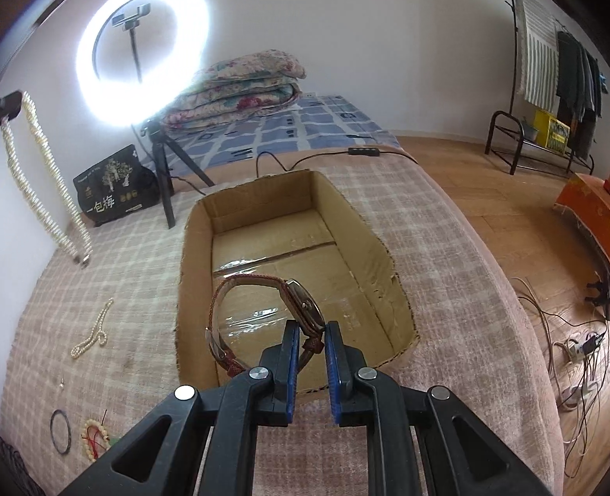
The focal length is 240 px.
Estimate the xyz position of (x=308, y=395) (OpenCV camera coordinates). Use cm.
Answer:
(0.2, 8.6, 12.3)

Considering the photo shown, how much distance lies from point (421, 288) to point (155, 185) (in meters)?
0.55

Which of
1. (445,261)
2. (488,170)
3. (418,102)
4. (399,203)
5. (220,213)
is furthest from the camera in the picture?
(418,102)

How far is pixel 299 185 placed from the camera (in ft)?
1.07

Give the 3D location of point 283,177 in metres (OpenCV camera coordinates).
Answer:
(-0.029, -0.095, 0.314)

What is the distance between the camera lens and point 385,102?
4.434 feet

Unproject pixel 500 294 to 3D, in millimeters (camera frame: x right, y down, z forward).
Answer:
(219, 47, 200)

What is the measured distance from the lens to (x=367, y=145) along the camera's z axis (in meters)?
0.58

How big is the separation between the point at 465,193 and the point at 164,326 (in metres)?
1.22

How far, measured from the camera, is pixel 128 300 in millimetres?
265

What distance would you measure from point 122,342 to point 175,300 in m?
0.09

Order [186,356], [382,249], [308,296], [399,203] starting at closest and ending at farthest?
1. [308,296]
2. [186,356]
3. [382,249]
4. [399,203]

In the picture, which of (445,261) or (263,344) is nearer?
(263,344)

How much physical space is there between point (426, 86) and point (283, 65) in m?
1.08

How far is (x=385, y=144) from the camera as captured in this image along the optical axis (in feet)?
1.87

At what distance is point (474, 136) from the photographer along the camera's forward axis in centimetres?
144.3

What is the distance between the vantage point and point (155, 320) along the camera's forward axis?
0.785 ft

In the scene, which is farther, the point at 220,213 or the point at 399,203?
the point at 399,203

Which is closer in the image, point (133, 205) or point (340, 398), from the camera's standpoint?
point (340, 398)

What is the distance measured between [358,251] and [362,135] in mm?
542

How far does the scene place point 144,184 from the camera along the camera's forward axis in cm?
42.2

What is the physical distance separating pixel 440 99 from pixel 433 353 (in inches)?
71.64

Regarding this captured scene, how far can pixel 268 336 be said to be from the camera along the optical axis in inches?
8.30
